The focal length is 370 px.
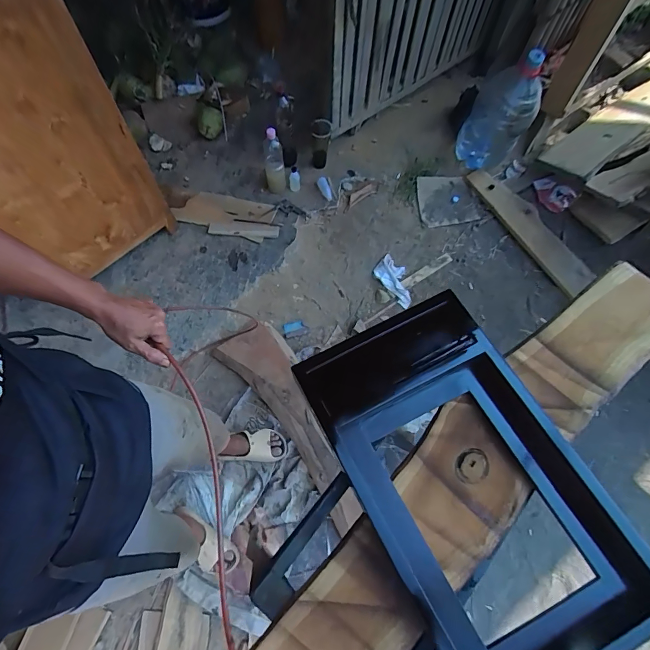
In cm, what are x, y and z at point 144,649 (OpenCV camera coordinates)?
(-54.9, 98.3, 100.4)

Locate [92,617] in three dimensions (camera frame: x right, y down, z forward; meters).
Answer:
(-0.684, 0.858, 0.971)

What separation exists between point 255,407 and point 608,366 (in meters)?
1.013

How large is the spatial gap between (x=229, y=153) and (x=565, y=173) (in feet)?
4.397

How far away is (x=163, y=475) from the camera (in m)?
1.174

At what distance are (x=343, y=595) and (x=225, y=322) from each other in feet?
3.426

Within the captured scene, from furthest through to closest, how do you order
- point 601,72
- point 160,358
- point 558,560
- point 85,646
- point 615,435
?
point 601,72, point 615,435, point 558,560, point 85,646, point 160,358

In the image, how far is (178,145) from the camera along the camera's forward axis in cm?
161.9

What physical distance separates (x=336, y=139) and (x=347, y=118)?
0.261ft

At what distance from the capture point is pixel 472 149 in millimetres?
1647

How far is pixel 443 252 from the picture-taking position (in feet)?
5.146

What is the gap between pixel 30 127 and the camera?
930mm

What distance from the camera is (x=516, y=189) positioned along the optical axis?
1.718 meters

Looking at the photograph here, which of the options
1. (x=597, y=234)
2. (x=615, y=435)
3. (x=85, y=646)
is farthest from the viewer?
(x=597, y=234)

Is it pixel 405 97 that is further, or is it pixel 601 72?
pixel 601 72

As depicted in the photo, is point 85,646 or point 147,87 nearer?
point 85,646

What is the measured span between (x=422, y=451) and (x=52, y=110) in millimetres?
1166

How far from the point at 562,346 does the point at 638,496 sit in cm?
102.9

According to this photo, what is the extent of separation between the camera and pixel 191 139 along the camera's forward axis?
161.6cm

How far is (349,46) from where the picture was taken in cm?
127.5

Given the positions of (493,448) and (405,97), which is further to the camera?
(405,97)

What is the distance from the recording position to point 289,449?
4.117 feet

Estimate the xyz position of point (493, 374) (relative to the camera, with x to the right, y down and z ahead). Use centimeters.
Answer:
(26.0, 8.1, 59.3)
